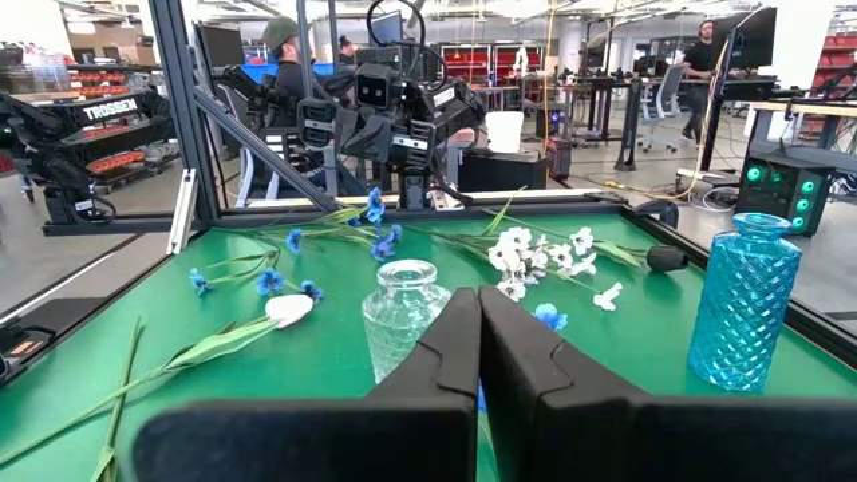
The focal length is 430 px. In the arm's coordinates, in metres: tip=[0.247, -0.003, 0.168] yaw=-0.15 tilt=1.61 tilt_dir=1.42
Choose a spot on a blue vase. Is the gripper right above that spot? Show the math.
Blue vase: pixel (754, 261)
Going straight down, the gripper lands: below the picture
Error right in the picture ≈ 0.220 m
Error up in the picture ≈ 0.183 m
Picture right, in the arm's axes = (cos(yaw), sin(yaw)) = (cos(-0.15), sin(-0.15)) = (0.989, -0.149)
Picture up, in the arm's axes = (-sin(yaw), cos(yaw)) = (0.149, 0.989)
Move = error right * picture right + error up * picture up = 0.220 * (0.989, -0.149) + 0.183 * (0.149, 0.989) = (0.245, 0.148) m
Goal = tip + move = (0.247, -0.003) + (0.245, 0.148) = (0.492, 0.145) m
Distance to move = sqrt(0.245^2 + 0.148^2) = 0.286 m
Lined up (within 0.02 m)? 0.286 >= 0.02, so no
